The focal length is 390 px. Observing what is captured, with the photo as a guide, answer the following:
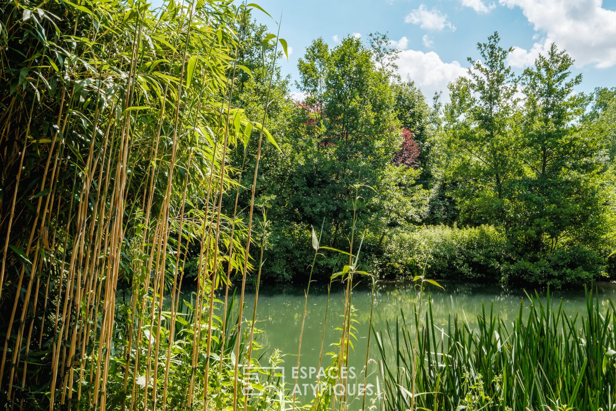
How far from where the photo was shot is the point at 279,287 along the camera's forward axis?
895 cm

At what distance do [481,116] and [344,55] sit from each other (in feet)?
14.6

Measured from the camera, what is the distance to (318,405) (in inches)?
49.8

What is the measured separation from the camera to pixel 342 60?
385 inches

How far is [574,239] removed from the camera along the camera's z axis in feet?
31.9

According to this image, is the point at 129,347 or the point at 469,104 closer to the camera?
the point at 129,347

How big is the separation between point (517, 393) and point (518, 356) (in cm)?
13

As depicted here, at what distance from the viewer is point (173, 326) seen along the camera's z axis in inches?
39.7

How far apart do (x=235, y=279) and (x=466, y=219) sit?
25.8 feet

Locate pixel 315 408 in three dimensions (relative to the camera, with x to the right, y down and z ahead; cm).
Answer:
(2, 55, 104)

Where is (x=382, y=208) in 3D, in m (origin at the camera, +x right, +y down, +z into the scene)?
(1.87, 0.08, 9.65)

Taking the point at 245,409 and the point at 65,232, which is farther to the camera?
the point at 65,232

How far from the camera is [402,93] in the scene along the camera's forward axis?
1639 cm

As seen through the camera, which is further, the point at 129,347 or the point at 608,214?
the point at 608,214

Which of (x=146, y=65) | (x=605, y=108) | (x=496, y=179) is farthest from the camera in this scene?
(x=605, y=108)

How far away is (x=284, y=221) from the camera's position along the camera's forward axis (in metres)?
9.48

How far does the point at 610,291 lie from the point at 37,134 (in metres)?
11.2

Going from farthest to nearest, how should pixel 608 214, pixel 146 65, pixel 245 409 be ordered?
pixel 608 214 > pixel 146 65 > pixel 245 409

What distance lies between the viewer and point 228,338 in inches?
73.1

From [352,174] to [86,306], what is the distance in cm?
869

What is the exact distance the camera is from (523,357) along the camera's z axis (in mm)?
1397

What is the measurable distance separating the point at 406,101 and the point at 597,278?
9.43 m

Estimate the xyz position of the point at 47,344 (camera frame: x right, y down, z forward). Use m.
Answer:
(-0.83, 0.44, 1.23)
